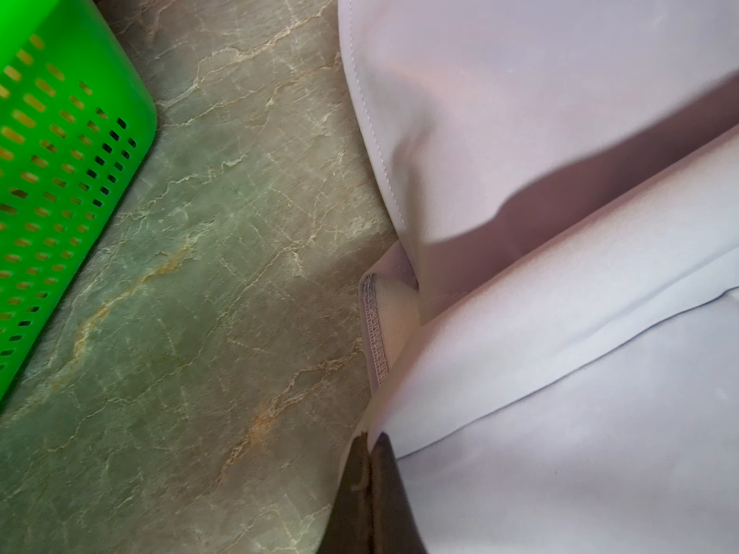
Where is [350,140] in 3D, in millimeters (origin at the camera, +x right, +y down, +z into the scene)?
(-11, -77, 186)

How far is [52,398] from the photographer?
0.555 ft

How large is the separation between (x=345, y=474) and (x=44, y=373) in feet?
0.649

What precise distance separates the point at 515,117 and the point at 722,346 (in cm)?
11.4

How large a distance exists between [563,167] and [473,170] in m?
0.036

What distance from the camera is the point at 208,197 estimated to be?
187mm

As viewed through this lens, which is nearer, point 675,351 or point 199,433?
point 675,351

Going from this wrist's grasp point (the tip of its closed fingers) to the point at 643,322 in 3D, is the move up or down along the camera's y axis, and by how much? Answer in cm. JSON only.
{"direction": "up", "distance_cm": 3.4}

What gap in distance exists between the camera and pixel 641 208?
0.094 meters

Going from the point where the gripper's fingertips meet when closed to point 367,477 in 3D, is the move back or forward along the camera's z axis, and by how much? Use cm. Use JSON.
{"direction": "back", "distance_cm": 1.9}

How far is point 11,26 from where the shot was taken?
9.9 cm

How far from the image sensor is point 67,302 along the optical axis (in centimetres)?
18.0

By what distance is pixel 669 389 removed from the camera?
11.4 cm

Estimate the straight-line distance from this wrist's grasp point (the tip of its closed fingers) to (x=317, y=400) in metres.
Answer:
0.068

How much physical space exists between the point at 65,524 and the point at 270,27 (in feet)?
0.957

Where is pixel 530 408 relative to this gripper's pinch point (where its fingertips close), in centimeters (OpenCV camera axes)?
(6.1, -0.3, 2.3)

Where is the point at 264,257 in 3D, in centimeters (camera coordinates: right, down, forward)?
(-5.9, -1.0, 17.6)

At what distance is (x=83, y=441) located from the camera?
0.163 meters

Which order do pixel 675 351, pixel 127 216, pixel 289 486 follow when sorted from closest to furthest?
pixel 675 351
pixel 289 486
pixel 127 216

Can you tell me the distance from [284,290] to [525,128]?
0.448 feet

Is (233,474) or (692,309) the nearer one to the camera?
(692,309)

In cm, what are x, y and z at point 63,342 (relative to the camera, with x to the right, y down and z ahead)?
(-17.2, 3.4, 17.5)

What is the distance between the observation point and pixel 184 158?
0.194 metres

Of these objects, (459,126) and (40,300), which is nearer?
(459,126)

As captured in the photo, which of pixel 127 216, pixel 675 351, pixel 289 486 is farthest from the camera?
pixel 127 216

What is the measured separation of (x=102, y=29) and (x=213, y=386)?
0.549ft

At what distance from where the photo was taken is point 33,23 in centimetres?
10.2
